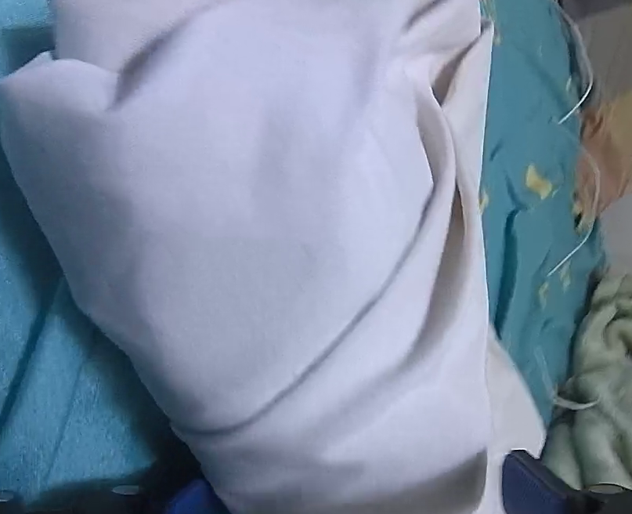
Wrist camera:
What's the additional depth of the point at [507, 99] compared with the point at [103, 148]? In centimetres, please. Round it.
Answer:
Approximately 44 centimeters
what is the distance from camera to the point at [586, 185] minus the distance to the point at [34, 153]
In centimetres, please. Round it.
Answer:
Approximately 90 centimeters
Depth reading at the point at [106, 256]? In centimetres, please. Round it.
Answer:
Approximately 10 centimeters
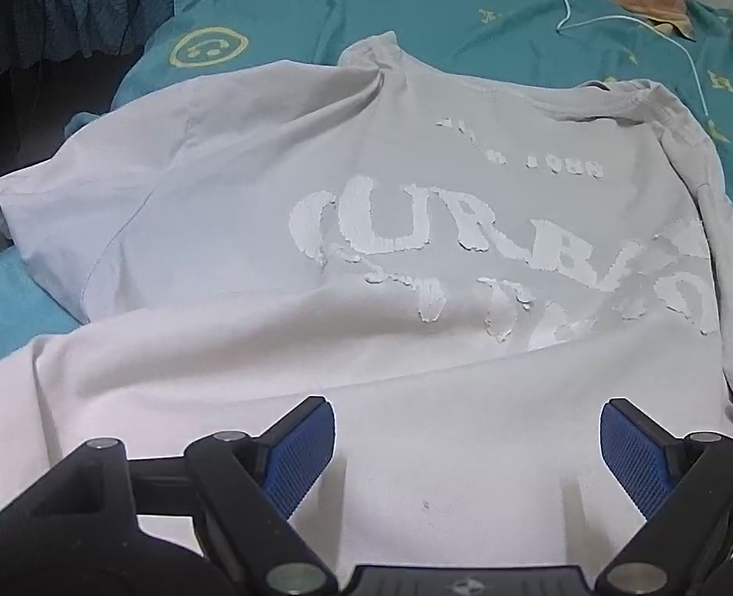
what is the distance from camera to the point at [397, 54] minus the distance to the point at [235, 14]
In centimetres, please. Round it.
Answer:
Approximately -7 centimeters
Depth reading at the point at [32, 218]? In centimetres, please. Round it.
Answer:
Approximately 28 centimeters
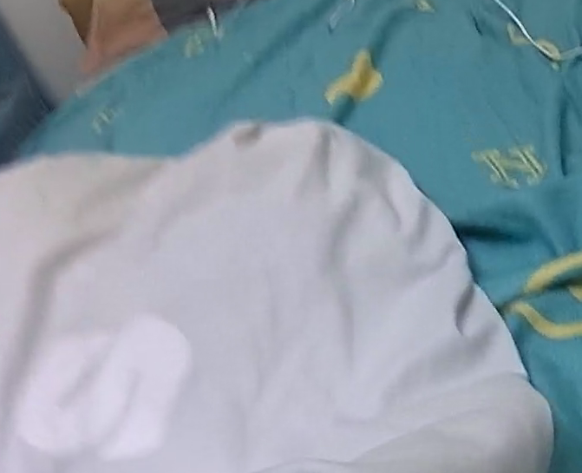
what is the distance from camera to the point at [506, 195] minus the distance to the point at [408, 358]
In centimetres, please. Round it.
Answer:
Approximately 8 centimeters
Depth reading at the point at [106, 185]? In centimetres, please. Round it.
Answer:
Approximately 43 centimeters
